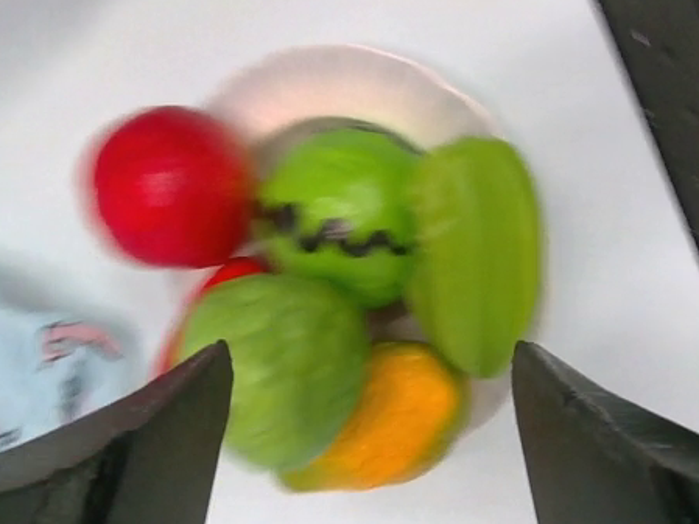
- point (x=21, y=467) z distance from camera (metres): 0.078
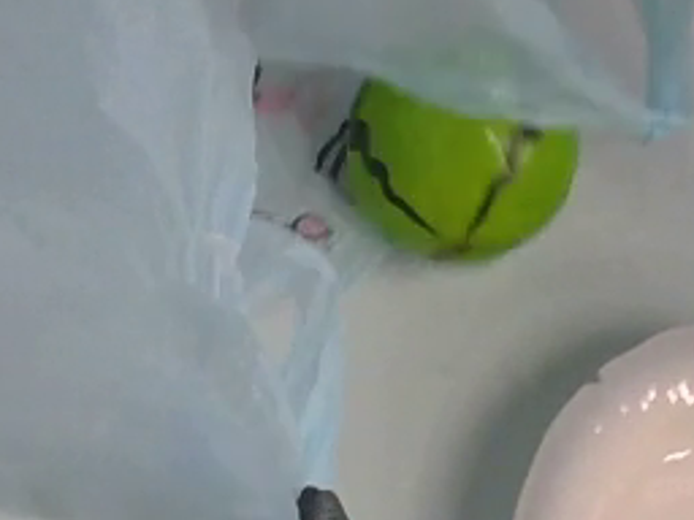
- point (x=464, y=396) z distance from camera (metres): 0.404
